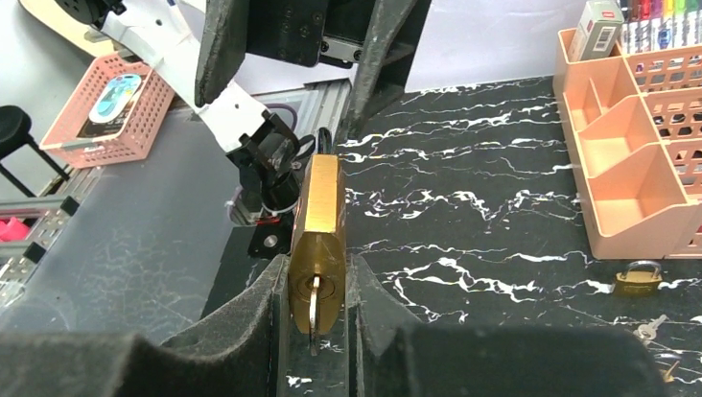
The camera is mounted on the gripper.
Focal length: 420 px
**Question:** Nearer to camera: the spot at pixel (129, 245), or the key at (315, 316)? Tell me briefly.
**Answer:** The key at (315, 316) sits closer.

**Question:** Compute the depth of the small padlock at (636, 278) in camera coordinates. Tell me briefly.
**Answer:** Roughly 39.9 centimetres from the viewpoint.

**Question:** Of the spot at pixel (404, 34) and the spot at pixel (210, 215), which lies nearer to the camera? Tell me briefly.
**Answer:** The spot at pixel (404, 34).

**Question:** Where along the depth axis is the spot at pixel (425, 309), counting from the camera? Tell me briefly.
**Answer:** Somewhere near 46.6 centimetres.

